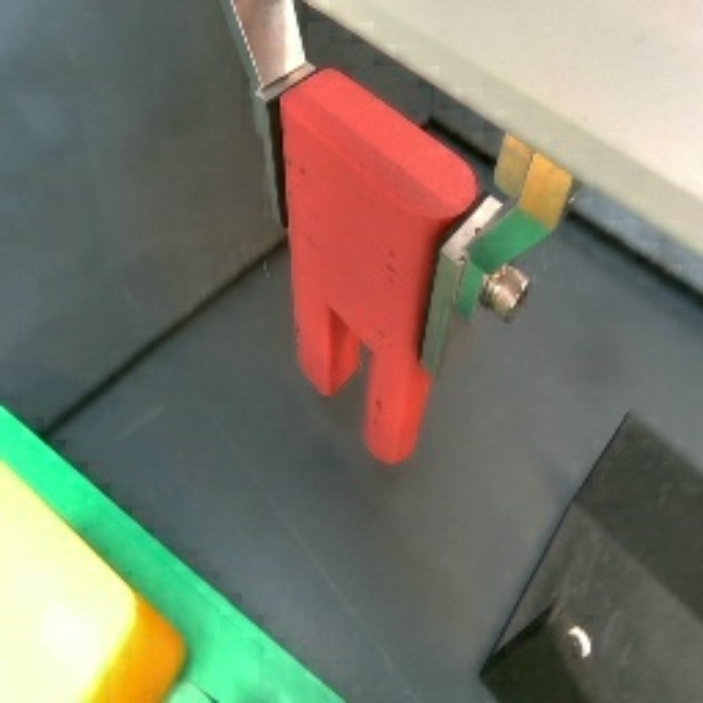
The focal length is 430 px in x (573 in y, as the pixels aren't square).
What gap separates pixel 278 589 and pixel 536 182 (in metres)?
0.165

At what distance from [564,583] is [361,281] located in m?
0.143

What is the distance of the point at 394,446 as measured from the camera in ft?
0.559

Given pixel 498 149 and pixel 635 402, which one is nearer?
pixel 635 402

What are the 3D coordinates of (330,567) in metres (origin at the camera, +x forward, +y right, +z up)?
(0.197, -0.006, -0.075)

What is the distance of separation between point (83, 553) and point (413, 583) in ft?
0.454

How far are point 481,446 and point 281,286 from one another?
0.142 metres

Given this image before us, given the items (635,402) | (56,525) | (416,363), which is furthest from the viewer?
(635,402)

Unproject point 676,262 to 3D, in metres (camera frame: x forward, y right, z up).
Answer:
(0.267, 0.210, 0.042)

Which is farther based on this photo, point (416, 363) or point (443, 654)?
point (443, 654)

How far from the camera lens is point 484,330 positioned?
0.260 m

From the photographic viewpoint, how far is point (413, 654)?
0.181 metres

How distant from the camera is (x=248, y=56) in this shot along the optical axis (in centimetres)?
12.2

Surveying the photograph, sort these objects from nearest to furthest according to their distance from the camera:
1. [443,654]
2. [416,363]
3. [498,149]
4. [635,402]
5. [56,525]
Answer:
[56,525] → [416,363] → [443,654] → [635,402] → [498,149]

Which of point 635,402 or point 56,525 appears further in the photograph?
point 635,402

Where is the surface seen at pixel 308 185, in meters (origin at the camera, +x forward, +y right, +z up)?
(0.128, -0.010, 0.037)

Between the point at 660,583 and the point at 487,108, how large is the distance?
0.192 meters

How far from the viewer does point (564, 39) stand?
63mm

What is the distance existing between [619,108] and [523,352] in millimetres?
205

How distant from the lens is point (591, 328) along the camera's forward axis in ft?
0.856

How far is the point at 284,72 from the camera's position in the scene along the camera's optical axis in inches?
5.05

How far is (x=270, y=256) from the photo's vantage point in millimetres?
290

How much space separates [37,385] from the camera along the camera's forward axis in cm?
21.9
